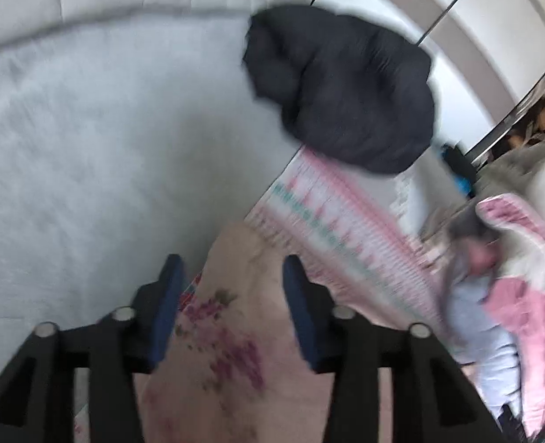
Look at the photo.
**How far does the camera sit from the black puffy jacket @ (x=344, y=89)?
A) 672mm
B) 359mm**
B) 359mm

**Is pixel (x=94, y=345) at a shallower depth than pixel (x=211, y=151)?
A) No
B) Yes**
B) Yes

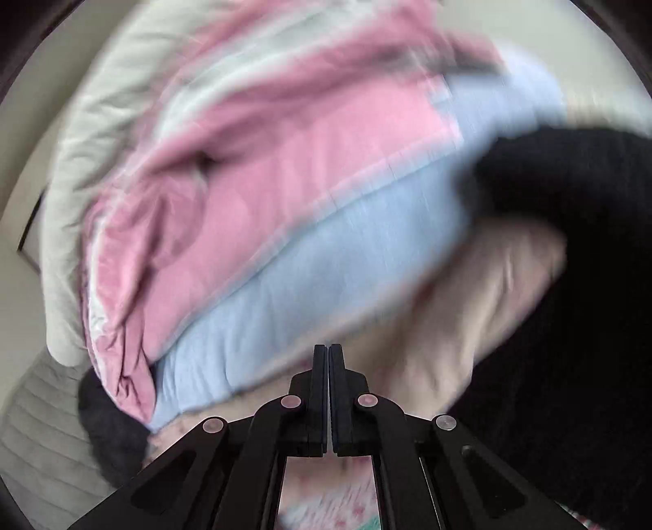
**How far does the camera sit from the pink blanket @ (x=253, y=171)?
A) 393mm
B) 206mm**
B) 206mm

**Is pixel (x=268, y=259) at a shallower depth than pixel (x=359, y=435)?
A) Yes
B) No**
B) No

